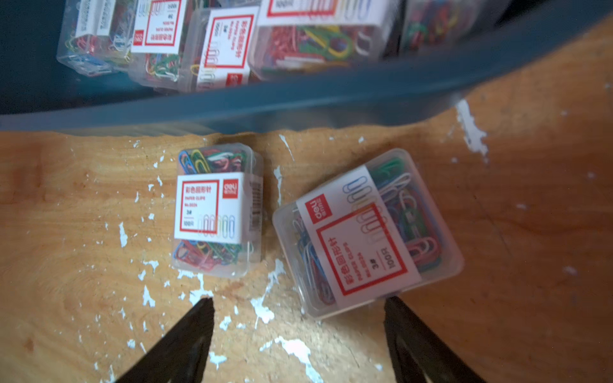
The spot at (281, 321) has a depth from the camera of 5.0 inches.
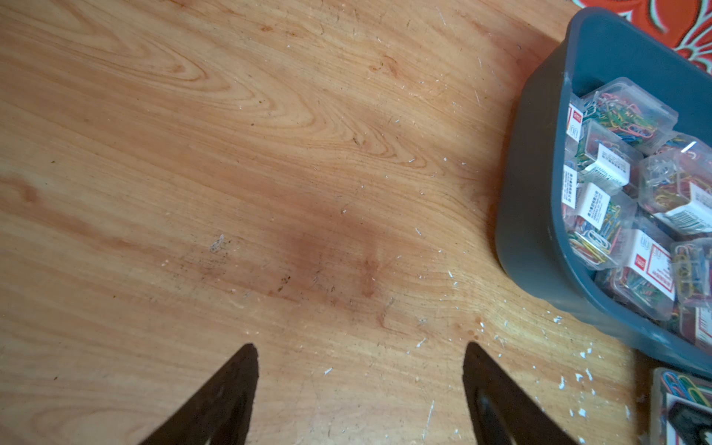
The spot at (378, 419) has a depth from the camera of 6.2 inches.
